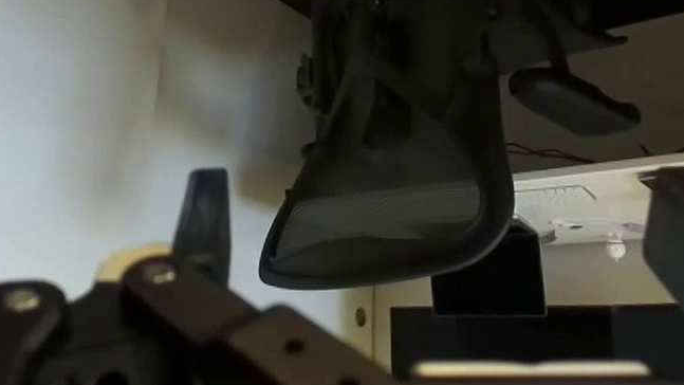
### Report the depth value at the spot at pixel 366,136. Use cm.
Approx. 132.1 centimetres.

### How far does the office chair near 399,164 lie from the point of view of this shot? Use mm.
Approx. 1288 millimetres.

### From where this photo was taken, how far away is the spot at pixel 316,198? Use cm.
Approx. 137.2 centimetres.

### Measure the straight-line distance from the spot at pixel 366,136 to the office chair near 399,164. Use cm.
Approx. 7.8 centimetres.

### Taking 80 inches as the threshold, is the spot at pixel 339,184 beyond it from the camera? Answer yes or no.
No.

